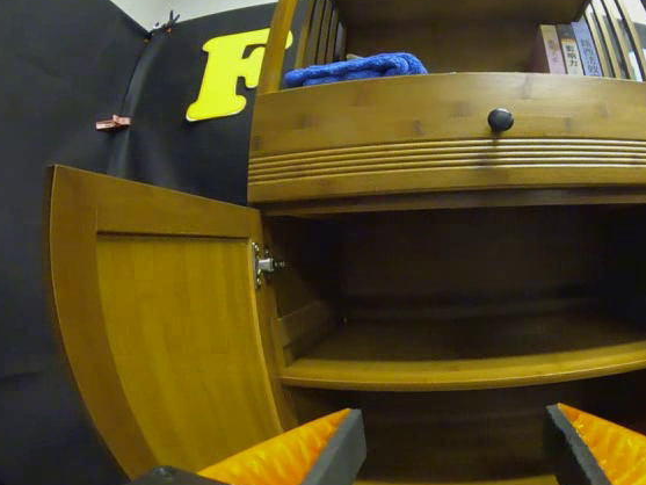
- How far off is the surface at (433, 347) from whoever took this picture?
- about 0.519 metres
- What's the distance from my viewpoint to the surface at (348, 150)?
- about 0.396 metres
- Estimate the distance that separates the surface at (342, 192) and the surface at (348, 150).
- about 0.053 metres
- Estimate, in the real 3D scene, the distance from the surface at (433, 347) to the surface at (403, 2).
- about 0.813 metres
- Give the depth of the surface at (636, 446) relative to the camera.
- about 0.068 metres
